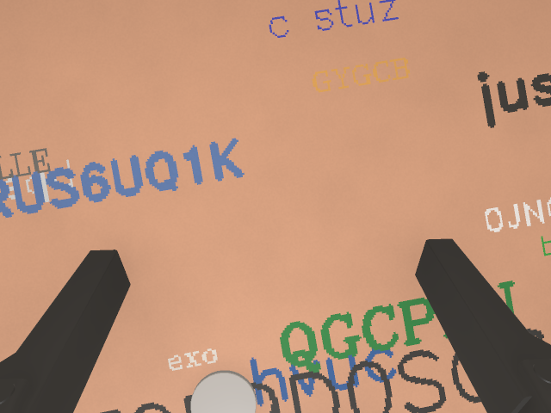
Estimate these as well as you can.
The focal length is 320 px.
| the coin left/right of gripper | Left |
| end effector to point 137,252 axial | 8 mm |
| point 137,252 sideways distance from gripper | Left by 48 mm |
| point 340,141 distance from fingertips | 50 mm |
